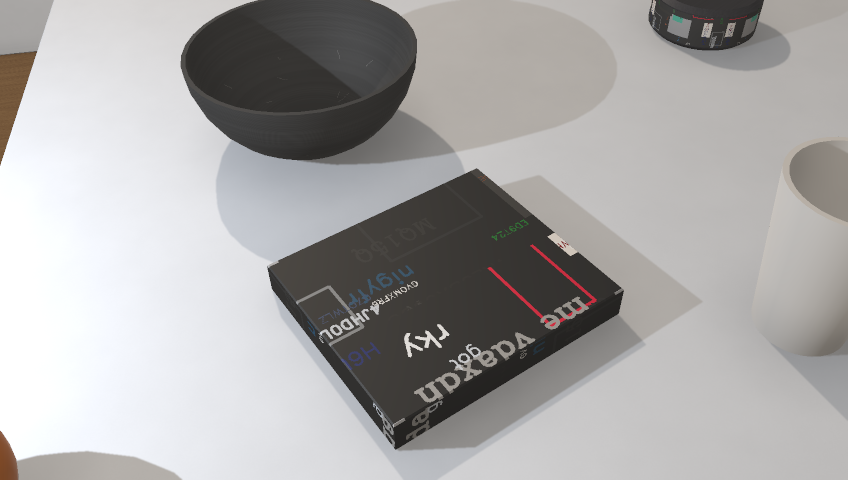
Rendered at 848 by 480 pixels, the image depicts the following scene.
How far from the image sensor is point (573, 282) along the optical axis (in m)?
0.432

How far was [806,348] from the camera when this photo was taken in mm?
414

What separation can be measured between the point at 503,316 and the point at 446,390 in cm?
5.5

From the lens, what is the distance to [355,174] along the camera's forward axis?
0.534 m

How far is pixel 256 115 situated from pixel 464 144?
0.493 ft

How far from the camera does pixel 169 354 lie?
0.427 meters

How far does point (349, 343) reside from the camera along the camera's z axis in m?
0.404

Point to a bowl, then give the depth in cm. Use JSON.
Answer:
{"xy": [301, 74], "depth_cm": 59.9}

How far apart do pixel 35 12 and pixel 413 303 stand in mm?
2008

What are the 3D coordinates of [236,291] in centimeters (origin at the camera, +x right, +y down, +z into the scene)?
(-10.7, 2.9, 46.0)

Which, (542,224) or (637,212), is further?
(637,212)

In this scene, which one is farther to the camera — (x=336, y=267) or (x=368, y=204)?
(x=368, y=204)

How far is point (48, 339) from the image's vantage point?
43.6 cm

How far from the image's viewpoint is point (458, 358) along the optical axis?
39.6 cm

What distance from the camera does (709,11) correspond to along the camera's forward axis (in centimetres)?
61.5

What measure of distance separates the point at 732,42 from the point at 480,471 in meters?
0.426

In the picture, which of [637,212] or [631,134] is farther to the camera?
[631,134]

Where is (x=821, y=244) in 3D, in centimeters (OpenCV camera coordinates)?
(17.9, 0.2, 36.3)
